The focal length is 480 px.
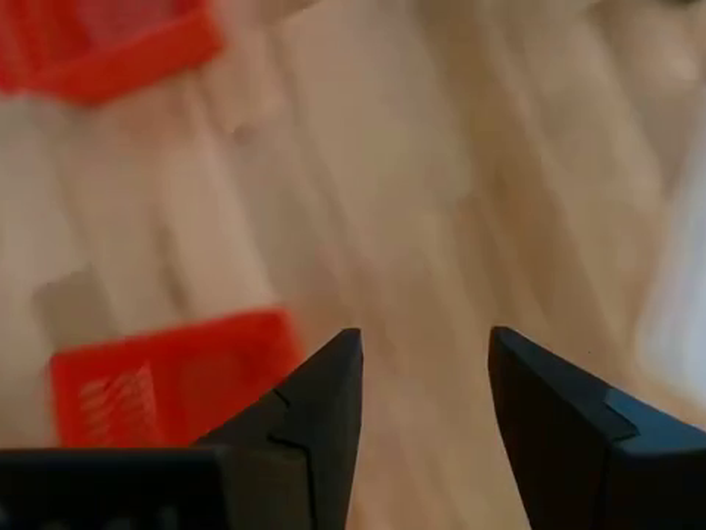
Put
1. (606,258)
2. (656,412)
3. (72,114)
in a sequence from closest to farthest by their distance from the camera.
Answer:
(656,412) < (606,258) < (72,114)

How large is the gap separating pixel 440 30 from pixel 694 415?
257 mm

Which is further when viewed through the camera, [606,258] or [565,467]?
[606,258]

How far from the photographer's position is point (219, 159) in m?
0.281

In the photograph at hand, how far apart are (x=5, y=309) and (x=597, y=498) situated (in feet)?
1.071

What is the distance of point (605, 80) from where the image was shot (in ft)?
0.857

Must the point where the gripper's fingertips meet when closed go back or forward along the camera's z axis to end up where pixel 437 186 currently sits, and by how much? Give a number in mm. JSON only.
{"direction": "forward", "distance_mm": 160}

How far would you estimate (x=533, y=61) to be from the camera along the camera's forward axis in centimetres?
26.6

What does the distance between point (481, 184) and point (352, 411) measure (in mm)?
208

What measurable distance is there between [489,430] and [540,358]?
0.625 feet

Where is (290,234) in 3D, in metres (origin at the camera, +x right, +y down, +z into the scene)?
(-0.035, -0.017, 0.275)

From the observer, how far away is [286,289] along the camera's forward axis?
0.896ft

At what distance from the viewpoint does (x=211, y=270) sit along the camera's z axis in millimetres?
278

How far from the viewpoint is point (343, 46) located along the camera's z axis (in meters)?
0.277

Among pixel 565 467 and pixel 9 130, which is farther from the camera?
pixel 9 130

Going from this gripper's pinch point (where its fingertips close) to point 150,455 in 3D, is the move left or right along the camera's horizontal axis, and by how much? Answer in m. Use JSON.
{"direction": "left", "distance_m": 0.032}

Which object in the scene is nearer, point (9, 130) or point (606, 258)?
point (606, 258)

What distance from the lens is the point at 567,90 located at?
26.3cm

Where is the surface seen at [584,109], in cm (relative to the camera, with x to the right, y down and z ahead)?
(13.1, -8.8, 26.2)

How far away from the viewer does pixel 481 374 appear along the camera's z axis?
0.260 metres

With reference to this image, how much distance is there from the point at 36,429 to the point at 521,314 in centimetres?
28.3

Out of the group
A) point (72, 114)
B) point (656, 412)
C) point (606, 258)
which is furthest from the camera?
point (72, 114)

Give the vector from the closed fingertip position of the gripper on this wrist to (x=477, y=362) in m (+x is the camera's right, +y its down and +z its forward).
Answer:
(0.051, 0.035, 0.152)

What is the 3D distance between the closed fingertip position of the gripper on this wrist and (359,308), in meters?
0.161

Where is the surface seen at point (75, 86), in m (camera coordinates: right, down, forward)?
(-0.144, -0.093, 0.257)

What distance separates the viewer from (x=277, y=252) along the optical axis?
0.902 ft

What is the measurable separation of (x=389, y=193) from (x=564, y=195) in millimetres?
98
